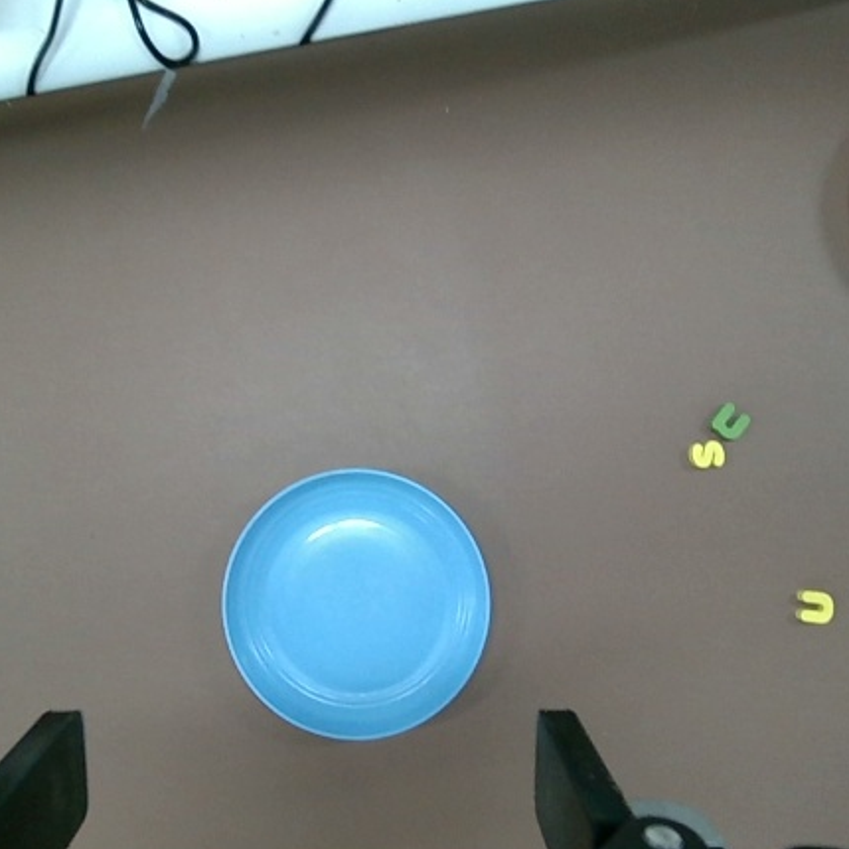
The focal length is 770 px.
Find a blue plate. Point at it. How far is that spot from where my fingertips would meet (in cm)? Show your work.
Where the fingertips would meet: pixel (313, 726), depth ≈ 16.4 cm
Blue plate: pixel (358, 595), depth ≈ 58.1 cm
Ahead = object depth - fingertip depth = 58.1 - 16.4 = 41.7 cm
Right of the fingertips ≈ 0.8 cm
Down from the fingertips ≈ 5.7 cm
Total distance = sqrt(ahead^2 + right^2 + down^2) = sqrt(41.7^2 + 0.8^2 + 5.7^2) = 42.1 cm
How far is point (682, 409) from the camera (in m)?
0.595
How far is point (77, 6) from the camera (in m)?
0.636
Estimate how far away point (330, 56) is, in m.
0.626
